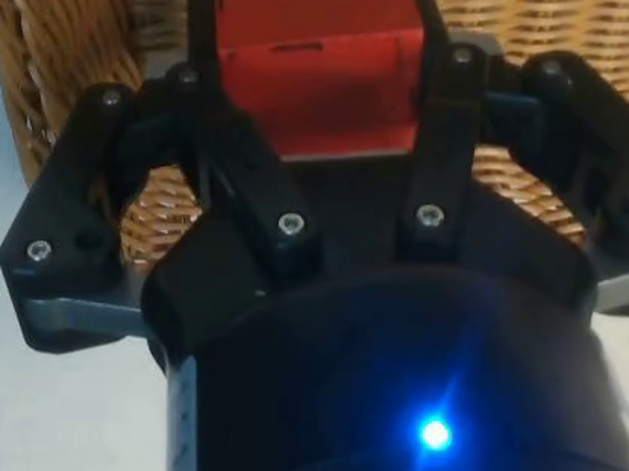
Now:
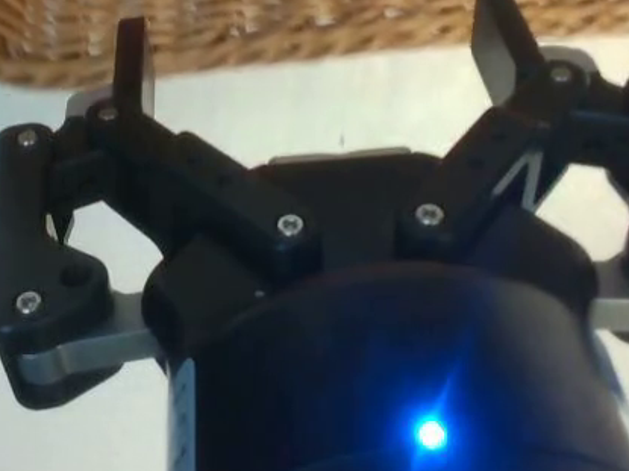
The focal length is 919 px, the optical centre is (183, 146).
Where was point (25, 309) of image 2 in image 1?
moved
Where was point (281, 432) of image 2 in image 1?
on the gripper
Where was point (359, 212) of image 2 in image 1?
moved
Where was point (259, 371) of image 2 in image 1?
on the gripper
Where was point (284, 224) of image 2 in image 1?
moved
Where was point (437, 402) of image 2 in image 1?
on the gripper
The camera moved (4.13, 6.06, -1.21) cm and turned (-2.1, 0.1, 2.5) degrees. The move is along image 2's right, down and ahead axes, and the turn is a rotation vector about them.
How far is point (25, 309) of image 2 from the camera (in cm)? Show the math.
In image 1: it moved, so can't triangulate
Estimated depth ~ 14.1 cm
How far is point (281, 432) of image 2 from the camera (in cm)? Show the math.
In image 1: it moves with the camera, so can't triangulate
Estimated depth ~ 10.6 cm
